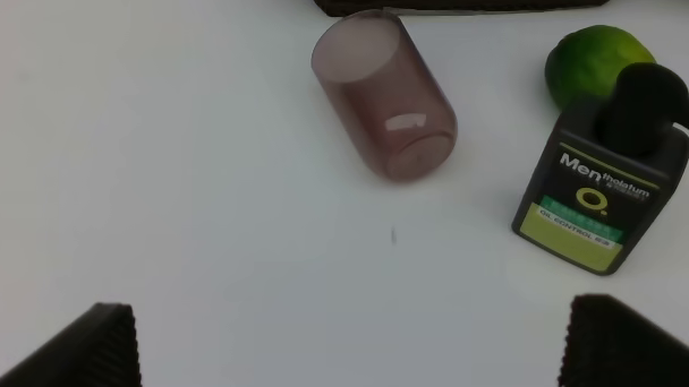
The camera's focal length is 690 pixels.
<question>the cup less than 20 cm from the end effector fingertips</question>
<answer>No</answer>
<question>Distance between end-effector fingertips and the dark green bottle? Measure in centimetres. Digits only.</question>
<answer>25.3</answer>
<question>By how much should the gripper move forward to bring its tips level with the green fruit? Measure in centimetres. Digits only.</question>
<answer>32.3</answer>
<question>Should the TCP slide left or right to align with the green fruit?</question>
<answer>right</answer>
